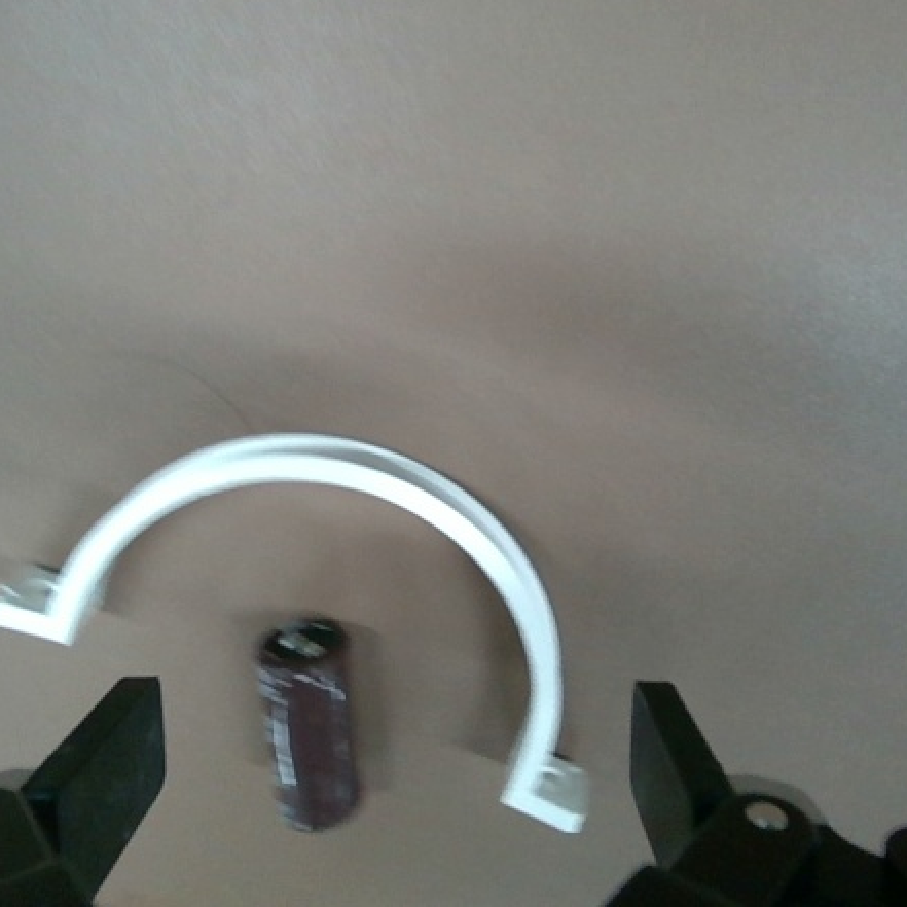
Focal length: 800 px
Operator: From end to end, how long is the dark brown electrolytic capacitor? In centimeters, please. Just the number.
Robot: 6.7
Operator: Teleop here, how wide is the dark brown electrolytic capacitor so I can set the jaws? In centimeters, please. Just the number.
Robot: 2.6
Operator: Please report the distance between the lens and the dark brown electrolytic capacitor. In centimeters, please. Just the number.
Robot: 24.9
